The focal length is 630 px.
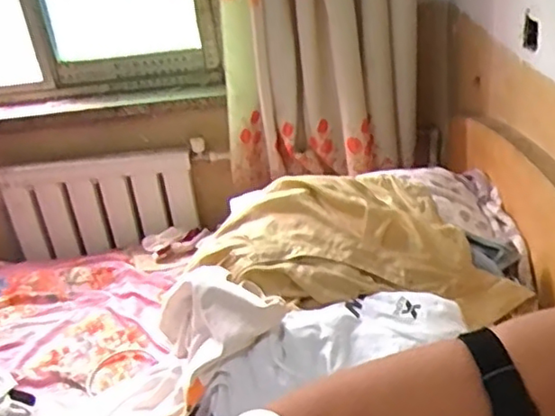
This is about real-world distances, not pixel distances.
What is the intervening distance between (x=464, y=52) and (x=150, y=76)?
0.82m

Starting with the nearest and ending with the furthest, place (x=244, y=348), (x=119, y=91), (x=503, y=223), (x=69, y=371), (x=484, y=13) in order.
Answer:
(x=244, y=348) < (x=503, y=223) < (x=69, y=371) < (x=484, y=13) < (x=119, y=91)

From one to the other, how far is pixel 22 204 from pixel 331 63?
2.816ft

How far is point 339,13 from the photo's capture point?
1604 mm

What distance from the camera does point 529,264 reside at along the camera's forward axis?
1127mm

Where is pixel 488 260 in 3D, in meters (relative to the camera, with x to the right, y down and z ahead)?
(0.360, 0.090, 1.056)

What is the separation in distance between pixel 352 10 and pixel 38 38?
2.492 feet

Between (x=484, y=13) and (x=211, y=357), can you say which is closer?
(x=211, y=357)

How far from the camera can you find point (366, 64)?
166.9cm

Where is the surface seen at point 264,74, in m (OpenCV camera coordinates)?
(-0.035, -0.359, 1.694)

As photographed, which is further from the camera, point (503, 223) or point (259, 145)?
point (259, 145)

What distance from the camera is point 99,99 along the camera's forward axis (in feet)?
4.92

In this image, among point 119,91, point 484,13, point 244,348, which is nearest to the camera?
point 244,348

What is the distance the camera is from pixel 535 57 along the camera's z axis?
1.13 m

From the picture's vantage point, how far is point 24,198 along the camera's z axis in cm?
157.6

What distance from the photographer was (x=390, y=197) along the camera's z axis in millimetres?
1114

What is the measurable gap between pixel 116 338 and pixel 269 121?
68.8cm

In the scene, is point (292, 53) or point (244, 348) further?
point (292, 53)

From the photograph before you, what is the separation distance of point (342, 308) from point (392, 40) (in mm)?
951

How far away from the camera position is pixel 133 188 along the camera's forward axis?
1634 millimetres

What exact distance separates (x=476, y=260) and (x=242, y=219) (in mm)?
409

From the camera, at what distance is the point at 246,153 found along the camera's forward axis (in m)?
1.70

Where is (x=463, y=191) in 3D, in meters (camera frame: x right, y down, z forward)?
(0.379, -0.034, 1.265)
